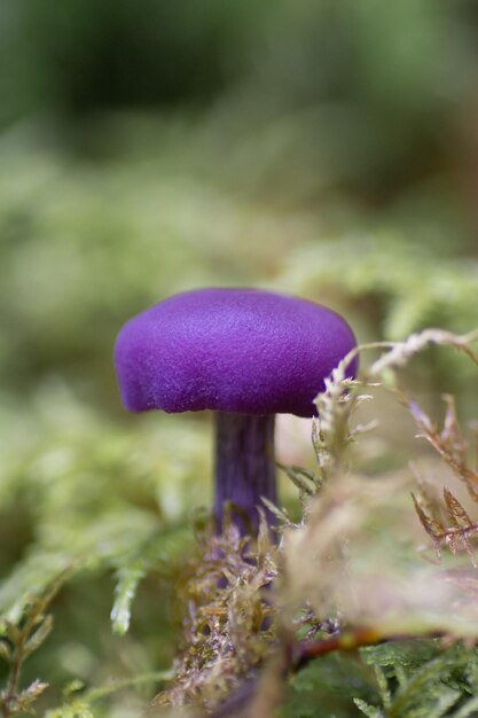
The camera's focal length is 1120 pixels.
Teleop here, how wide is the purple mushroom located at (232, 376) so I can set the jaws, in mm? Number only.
22
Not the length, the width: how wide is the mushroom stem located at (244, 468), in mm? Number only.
7
